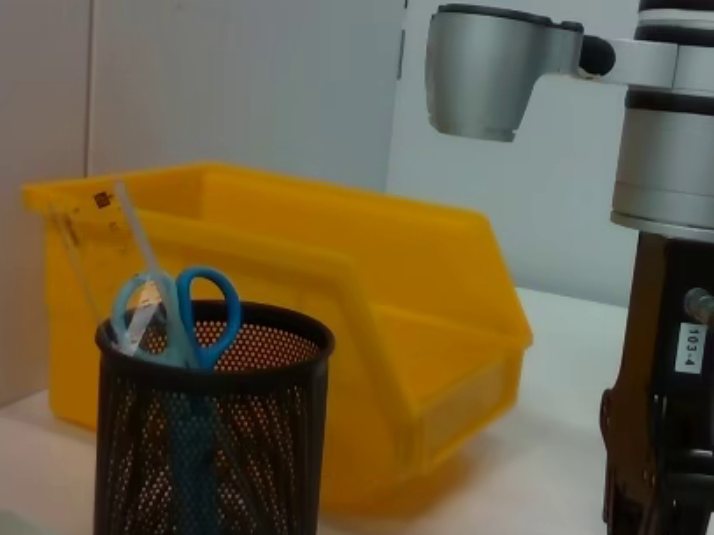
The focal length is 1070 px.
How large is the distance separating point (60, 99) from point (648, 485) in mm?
365

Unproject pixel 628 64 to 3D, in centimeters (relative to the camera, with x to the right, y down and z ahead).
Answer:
(8.7, -6.6, 33.7)

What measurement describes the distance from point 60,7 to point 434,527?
1.042 ft

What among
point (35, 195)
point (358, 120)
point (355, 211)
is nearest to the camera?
point (35, 195)

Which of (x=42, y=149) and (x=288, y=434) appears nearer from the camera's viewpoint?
(x=288, y=434)

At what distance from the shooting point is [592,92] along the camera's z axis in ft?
2.814

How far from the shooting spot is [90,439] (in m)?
0.542

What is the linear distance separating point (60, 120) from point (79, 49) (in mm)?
39

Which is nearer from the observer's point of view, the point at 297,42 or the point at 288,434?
the point at 288,434

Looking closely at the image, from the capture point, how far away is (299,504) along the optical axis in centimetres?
38.1

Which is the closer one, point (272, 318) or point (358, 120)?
point (272, 318)

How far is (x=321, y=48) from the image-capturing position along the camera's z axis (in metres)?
0.798

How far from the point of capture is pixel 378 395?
44.8cm

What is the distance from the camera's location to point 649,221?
1.117 ft

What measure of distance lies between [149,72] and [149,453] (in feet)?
1.055

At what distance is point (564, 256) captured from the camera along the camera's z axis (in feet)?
2.930

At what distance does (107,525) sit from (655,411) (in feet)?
0.621

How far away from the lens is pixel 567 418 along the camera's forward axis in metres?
0.617

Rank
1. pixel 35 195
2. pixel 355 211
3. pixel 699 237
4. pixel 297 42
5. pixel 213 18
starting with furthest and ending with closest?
pixel 297 42 > pixel 213 18 > pixel 355 211 > pixel 35 195 > pixel 699 237

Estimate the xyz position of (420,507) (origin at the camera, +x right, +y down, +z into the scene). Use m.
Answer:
(0.029, 0.110, 0.496)

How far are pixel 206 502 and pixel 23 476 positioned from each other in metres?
0.172

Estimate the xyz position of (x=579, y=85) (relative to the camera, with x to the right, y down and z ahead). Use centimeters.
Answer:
(18.2, -15.0, 86.1)

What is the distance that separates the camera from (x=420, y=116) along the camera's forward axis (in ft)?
3.039
